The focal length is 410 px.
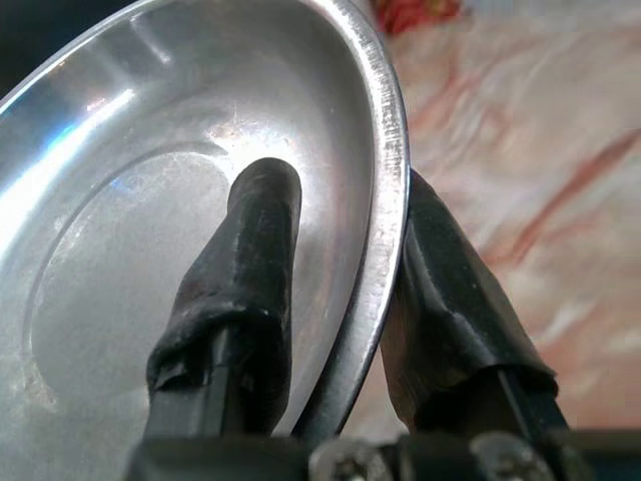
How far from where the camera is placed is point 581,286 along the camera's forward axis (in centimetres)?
22.7

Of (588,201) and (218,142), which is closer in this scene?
(218,142)

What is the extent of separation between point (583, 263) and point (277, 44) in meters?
0.215

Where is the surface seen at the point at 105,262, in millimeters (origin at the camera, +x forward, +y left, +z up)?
(146, 78, -9)

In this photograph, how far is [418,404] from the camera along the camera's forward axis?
2.48 inches

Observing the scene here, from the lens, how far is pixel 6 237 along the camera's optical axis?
0.171 metres

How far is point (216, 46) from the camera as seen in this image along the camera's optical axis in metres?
0.149

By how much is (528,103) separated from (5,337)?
42.8 cm

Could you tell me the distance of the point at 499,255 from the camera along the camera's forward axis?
0.863 ft

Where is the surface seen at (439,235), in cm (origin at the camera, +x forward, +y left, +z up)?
(6.7, -2.0, 0.0)

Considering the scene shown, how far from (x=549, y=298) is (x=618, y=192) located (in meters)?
0.095

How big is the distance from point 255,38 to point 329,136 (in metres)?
0.049

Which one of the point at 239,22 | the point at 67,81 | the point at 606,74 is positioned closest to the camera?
the point at 239,22

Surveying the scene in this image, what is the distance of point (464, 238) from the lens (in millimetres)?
68

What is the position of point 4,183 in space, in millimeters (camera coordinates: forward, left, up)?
(175, 137, 23)

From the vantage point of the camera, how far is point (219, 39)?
0.482 ft

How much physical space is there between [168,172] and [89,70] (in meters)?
0.065

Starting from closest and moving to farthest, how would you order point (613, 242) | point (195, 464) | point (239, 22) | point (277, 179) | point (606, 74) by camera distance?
1. point (195, 464)
2. point (277, 179)
3. point (239, 22)
4. point (613, 242)
5. point (606, 74)

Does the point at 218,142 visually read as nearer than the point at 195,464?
No

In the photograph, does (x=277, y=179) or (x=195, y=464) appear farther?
(x=277, y=179)

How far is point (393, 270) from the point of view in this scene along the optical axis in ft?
0.207

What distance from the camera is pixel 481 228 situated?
28.5cm

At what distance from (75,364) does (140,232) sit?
0.155ft
